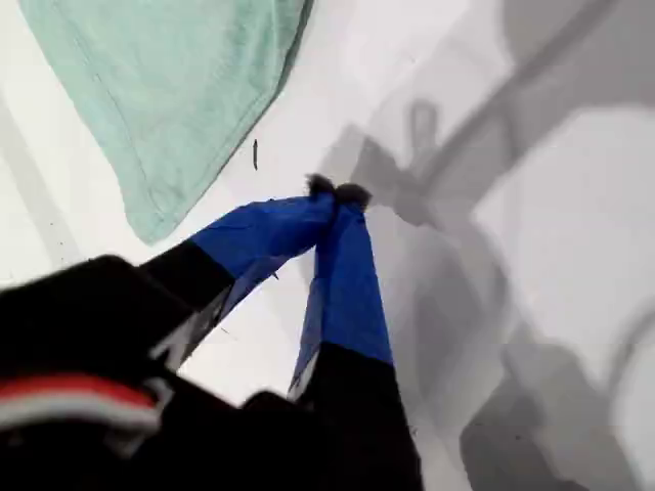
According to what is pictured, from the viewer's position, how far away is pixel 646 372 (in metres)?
0.138

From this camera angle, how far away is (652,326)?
135mm

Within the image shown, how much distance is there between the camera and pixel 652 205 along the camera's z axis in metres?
0.128

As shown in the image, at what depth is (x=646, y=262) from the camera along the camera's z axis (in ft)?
0.433

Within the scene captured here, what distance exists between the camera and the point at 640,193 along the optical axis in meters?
0.129
